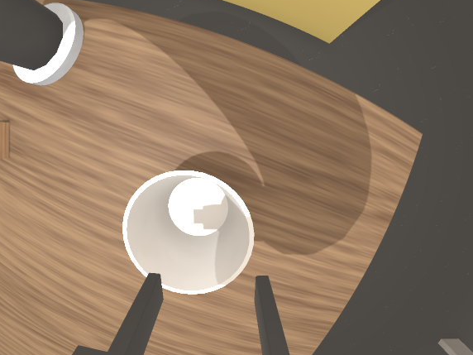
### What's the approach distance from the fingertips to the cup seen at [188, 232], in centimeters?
Looks like 11.2 cm.

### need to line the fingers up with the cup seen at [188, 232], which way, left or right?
Left, that's it.

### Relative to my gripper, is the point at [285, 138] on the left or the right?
Right, no doubt.

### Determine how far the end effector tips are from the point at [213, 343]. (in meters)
Estimated at 0.193 m.

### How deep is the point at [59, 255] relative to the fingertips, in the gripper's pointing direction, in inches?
Close to 4.5 in.

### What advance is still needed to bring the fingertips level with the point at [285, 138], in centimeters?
It's 11.8 cm.

